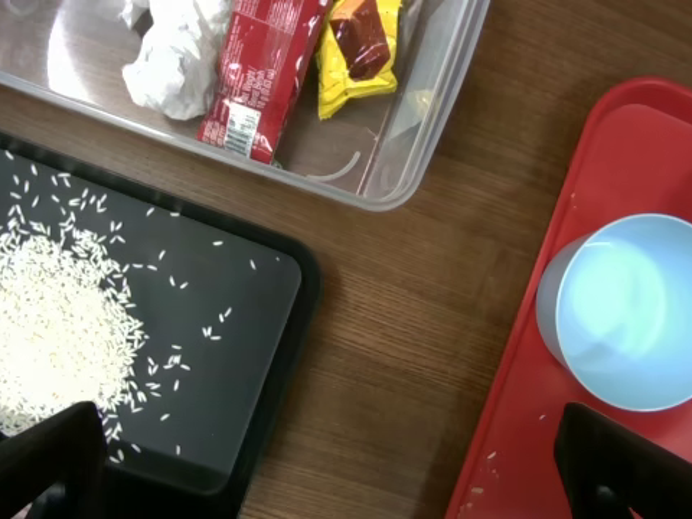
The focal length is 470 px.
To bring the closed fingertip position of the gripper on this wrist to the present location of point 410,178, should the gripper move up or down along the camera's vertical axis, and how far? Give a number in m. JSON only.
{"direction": "up", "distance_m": 0.070}

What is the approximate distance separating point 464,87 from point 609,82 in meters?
0.10

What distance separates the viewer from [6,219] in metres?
0.28

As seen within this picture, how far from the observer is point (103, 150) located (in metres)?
0.28

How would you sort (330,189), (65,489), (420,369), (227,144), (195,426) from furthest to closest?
1. (420,369)
2. (195,426)
3. (227,144)
4. (330,189)
5. (65,489)

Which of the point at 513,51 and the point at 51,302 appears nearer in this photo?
the point at 51,302

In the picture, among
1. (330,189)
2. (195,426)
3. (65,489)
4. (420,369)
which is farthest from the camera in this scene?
(420,369)

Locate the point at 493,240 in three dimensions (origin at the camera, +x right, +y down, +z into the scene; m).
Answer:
(0.100, -0.013, 0.320)

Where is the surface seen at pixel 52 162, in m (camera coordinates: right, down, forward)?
(-0.178, -0.059, 0.277)

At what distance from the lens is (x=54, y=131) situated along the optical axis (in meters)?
0.28

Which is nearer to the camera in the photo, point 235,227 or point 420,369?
point 235,227

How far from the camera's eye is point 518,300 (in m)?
0.32

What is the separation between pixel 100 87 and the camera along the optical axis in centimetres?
28.4

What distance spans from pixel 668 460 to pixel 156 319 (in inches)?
10.80

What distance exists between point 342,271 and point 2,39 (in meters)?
0.25

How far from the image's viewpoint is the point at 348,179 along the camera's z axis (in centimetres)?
30.4

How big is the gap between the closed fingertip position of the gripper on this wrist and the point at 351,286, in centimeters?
21.3

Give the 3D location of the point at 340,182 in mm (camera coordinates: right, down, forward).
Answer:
(-4, -50, 303)

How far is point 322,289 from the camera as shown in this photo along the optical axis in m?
0.30

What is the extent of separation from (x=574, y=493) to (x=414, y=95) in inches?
8.90

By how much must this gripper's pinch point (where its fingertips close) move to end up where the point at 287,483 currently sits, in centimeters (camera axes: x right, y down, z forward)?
(-3.5, 11.3, 21.0)

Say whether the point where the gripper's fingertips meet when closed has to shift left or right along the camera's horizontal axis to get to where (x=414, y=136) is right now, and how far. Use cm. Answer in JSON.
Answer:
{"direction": "right", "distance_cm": 3.6}

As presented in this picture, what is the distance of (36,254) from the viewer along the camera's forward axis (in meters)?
0.28

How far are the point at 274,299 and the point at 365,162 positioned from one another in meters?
0.11

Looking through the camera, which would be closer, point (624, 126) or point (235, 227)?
point (235, 227)

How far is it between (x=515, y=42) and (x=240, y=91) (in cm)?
19.2

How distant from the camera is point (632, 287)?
0.33 m
